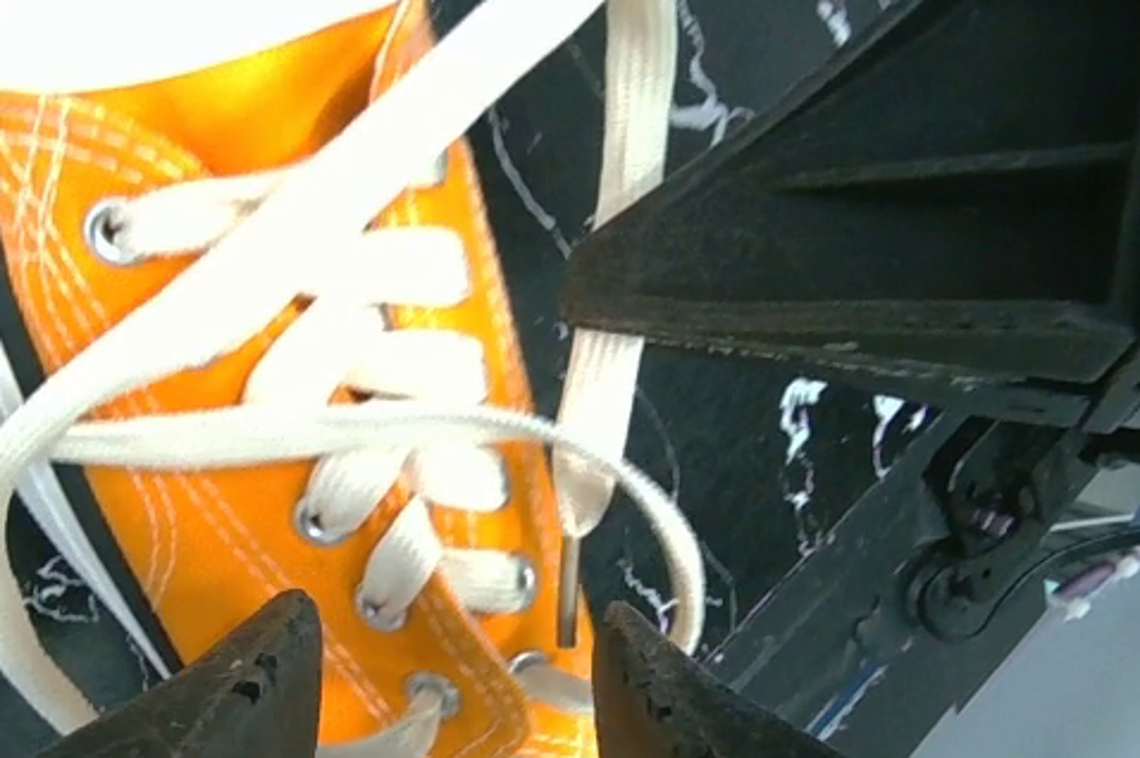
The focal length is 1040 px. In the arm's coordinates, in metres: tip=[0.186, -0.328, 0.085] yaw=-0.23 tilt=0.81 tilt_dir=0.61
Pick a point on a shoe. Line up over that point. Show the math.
Shoe: pixel (172, 110)
Going straight down, the gripper lands at: (419, 592)
Offset right in the picture: about -0.026 m
Offset up in the picture: about 0.069 m
Picture right, in the arm's axes = (cos(yaw), sin(yaw)) = (cos(-0.23), sin(-0.23)) = (0.974, -0.228)
Picture up, in the arm's axes = (-sin(yaw), cos(yaw)) = (0.228, 0.974)
Move = offset right * picture right + offset up * picture up = -0.026 * (0.974, -0.228) + 0.069 * (0.228, 0.974) = (-0.010, 0.073) m
New position = tip + move = (0.186, -0.328) + (-0.010, 0.073) = (0.176, -0.255) m
Distance to move = sqrt((-0.010)^2 + 0.073^2) = 0.074 m
Lined up already (within 0.02 m)? 0.074 >= 0.02, so no
